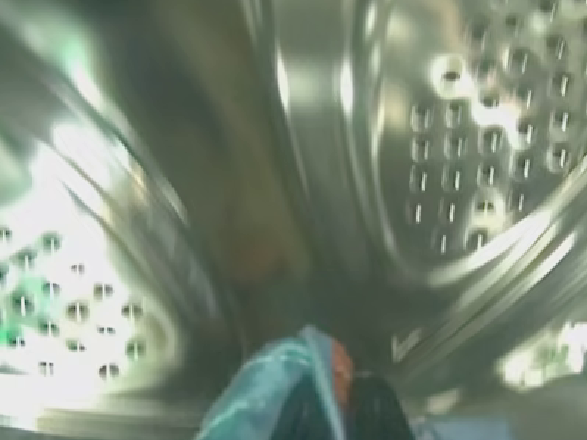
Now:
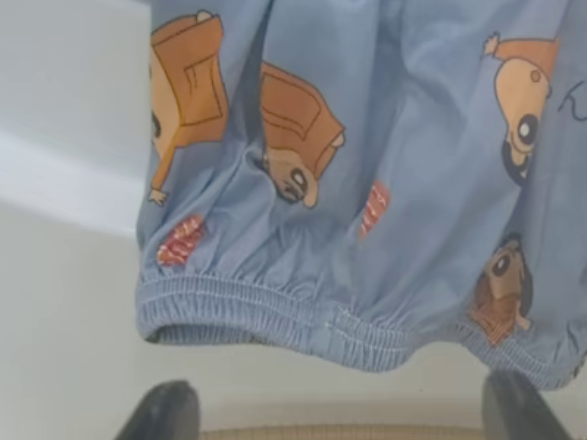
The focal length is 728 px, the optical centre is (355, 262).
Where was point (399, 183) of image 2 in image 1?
out of view
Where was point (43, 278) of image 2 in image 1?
out of view
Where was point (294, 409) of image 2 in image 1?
out of view
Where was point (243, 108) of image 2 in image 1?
out of view
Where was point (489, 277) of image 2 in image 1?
out of view
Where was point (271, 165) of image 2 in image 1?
out of view
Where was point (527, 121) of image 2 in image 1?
out of view
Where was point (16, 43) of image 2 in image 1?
out of view
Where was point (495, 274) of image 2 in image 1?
out of view
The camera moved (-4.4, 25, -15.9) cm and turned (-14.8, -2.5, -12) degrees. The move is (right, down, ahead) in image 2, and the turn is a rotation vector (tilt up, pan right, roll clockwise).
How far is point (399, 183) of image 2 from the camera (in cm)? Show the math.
Match in image 1: out of view, so can't triangulate
Depth by eye ≈ 20.0 cm
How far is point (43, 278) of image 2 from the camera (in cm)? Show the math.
Match in image 1: out of view, so can't triangulate
Depth by eye ≈ 26.1 cm
